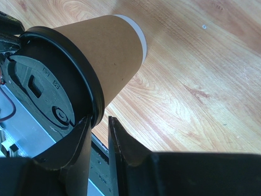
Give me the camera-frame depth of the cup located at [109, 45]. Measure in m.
0.152 meters
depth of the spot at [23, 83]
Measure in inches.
5.9 inches
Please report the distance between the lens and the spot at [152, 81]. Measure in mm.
218 millimeters
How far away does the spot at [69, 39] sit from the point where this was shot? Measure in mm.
128 millimeters
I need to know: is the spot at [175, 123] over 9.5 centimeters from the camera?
yes
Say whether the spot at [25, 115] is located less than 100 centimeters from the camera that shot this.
yes
